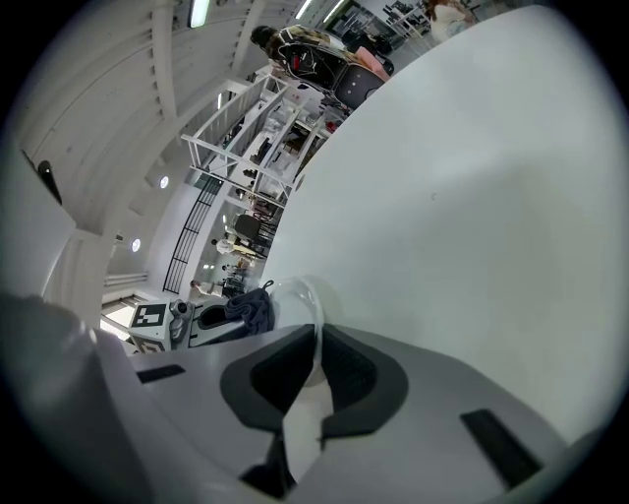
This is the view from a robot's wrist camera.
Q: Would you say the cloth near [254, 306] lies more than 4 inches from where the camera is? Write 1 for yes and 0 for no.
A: 1
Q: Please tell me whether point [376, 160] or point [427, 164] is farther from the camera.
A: point [376, 160]
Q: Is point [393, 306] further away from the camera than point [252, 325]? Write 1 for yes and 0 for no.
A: 0
